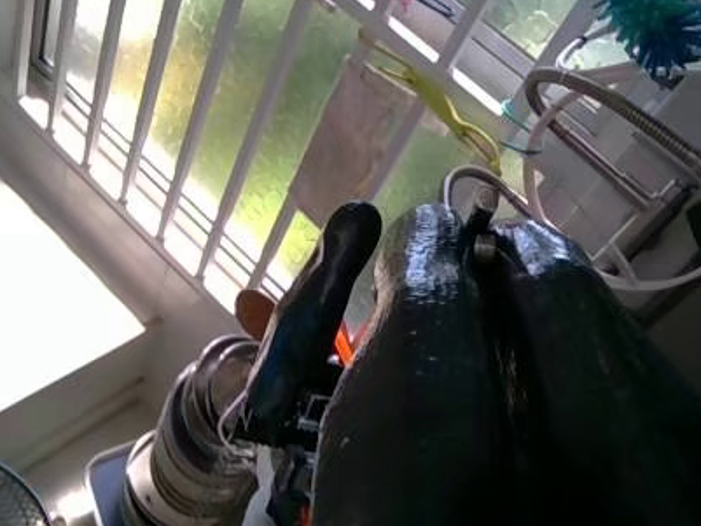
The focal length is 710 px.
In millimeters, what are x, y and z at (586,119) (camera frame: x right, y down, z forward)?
(241, -147, 684)

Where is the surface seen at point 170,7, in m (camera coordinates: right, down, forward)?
(-0.261, -0.373, 1.022)

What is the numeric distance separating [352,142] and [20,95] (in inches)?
29.26

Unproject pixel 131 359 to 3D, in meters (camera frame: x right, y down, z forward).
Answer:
(-0.406, 0.178, 1.329)

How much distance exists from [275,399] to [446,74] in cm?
64.7

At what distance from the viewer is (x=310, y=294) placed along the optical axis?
20.7cm

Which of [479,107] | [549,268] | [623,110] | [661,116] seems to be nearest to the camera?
[549,268]

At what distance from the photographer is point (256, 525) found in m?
0.217

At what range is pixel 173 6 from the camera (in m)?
1.019

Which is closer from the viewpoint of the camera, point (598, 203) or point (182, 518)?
point (598, 203)

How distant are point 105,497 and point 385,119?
2.746 feet

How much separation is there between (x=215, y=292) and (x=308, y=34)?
19.39 inches

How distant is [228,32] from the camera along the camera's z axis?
981mm

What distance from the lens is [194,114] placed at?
3.568 feet

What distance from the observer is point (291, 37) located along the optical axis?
91.6 cm

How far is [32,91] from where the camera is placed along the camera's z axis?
1326 mm

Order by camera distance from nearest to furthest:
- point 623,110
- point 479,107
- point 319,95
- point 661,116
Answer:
1. point 623,110
2. point 661,116
3. point 479,107
4. point 319,95

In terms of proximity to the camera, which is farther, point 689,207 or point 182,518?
point 182,518

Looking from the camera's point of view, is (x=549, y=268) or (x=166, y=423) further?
(x=166, y=423)

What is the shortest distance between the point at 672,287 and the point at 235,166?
698 mm

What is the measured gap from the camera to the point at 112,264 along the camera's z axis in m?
1.336

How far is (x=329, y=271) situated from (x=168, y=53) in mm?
964

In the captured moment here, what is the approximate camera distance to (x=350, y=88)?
34.60 inches
